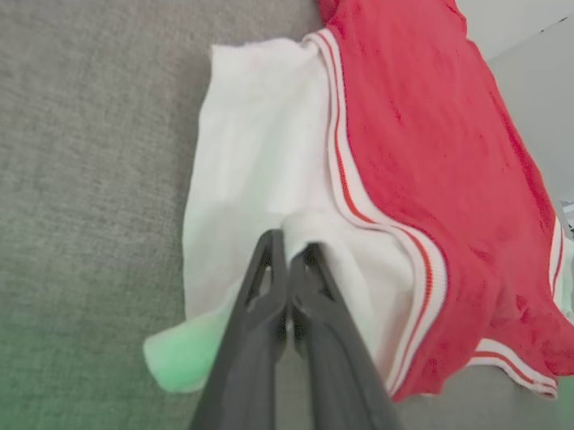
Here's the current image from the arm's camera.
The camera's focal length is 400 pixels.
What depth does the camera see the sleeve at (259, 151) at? 132 millimeters from the camera.
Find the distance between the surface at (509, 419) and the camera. Looks like 249 millimeters.
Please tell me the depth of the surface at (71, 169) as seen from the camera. Depth: 106 millimeters.
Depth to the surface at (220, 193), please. Its depth is about 124 millimeters.
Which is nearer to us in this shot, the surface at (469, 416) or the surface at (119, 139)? The surface at (119, 139) is nearer.
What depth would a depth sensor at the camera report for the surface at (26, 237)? The surface at (26, 237) sits about 98 millimeters away.
